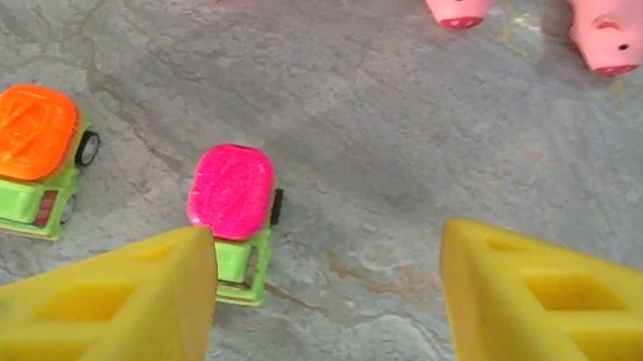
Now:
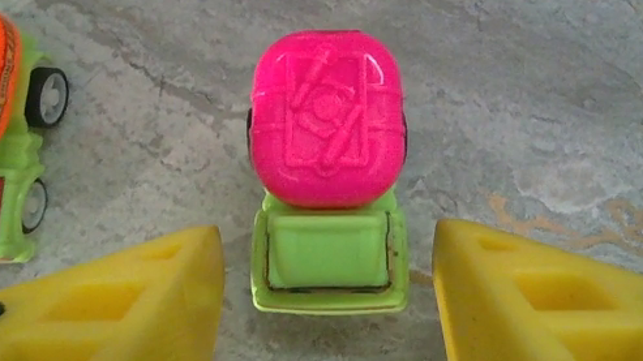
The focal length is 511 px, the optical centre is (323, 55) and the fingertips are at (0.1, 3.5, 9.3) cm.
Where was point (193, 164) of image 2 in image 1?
[161, 201]
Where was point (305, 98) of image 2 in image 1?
[219, 181]
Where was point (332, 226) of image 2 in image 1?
[222, 248]
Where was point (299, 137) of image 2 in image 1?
[212, 201]
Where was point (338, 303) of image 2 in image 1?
[220, 291]
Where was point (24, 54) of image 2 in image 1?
[81, 125]
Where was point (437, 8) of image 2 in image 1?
[323, 132]
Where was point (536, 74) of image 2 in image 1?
[373, 183]
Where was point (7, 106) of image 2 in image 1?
[68, 154]
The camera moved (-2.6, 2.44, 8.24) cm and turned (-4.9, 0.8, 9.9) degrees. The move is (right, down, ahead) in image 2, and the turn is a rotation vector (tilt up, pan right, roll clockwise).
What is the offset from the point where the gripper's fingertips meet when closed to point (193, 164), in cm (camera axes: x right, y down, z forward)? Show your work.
Same point in image 1: (161, 201)
Lens distortion: small, but the parallax is too slight for a reliable depth
Depth by eye ≈ 11.1 cm
Right of the camera = (x − centre x) × depth ÷ focal length = (193 − 323) × 11.1 ÷ 511 = -2.8 cm
Down from the camera = (y − centre y) × depth ÷ focal length = (164 − 55) × 11.1 ÷ 511 = 2.4 cm
Offset = (right, down, depth) − fingertips = (-2.8, 2.4, 11.1) − (0.1, 3.5, 9.3) = (-2.9, -1.1, 1.8) cm
Between the fingers? no
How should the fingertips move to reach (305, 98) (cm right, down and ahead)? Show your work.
Same point in image 1: (219, 181)
Lens distortion: small
Without the rotation = (219, 181) rotated by (4.9, -0.8, -9.9) degrees = (233, 152)
Parallax in x = 233 − 305 = -72 px
Pixels from centre = 233 − 323 = -90 px
Depth = (focal length × move right − pixels from centre × move ahead) ÷ parallax = (511 × (-2.6) − (-90) × 8.24) ÷ (-72) = (-1328.6 − (-741.6)) ÷ (-72) = -587 ÷ (-72) = 8.2 cm
Right of the camera = (x − centre x) × depth ÷ focal length = (305 − 323) × 8.2 ÷ 511 = -0.3 cm
Down from the camera = (y − centre y) × depth ÷ focal length = (98 − 55) × 8.2 ÷ 511 = 0.7 cm
Offset = (right, down, depth) − fingertips = (-0.3, 0.7, 8.2) − (0.1, 3.5, 9.3) = (-0.4, -2.8, -1.1) cm
Between the fingers? no
